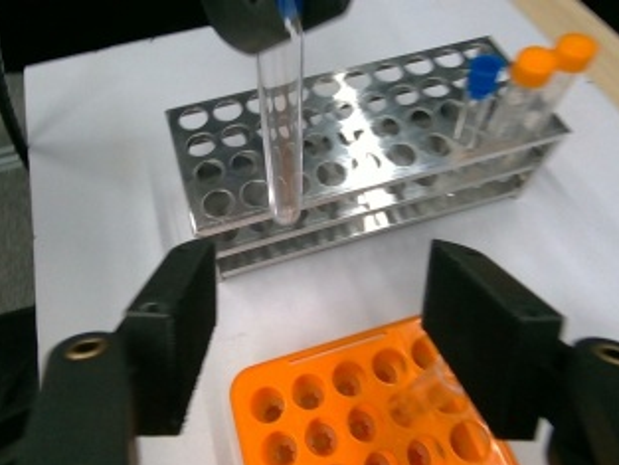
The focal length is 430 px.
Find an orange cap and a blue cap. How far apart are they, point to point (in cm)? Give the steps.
Orange cap: pixel (576, 46), depth ≈ 22.9 cm
Blue cap: pixel (487, 64), depth ≈ 22.5 cm
Offset across the image ≈ 5.1 cm
Depth offset = 22.9 - 22.5 = 0.4 cm
Total distance = sqrt(offset across the image^2 + depth offset^2) = sqrt(5.1^2 + 0.4^2) = 5.1 cm
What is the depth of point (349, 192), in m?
0.256
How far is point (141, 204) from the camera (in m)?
0.342
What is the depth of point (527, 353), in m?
0.070
